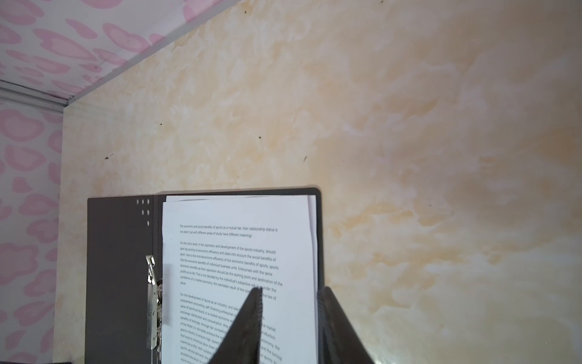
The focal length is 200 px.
How far is the point at (505,177) from where the picture was taken? Roughly is fine. Tell me briefly.
118 millimeters.
Kindly provide the distance between the point at (383,21) and the point at (505,177). Roughly is fine. Tell me briefly.
Around 128 millimeters, point to point.
How much distance lies between the point at (323,309) and the point at (271,230), point to point? Roughly is fine. Tell me briefly.
They're about 118 millimeters apart.
What depth does the camera see the point at (383,21) at? Roughly is fine. Tell me briefly.
152 millimeters or so.
Less than 600 millimeters between the lens and the point at (102,126)? Return a boolean.
True
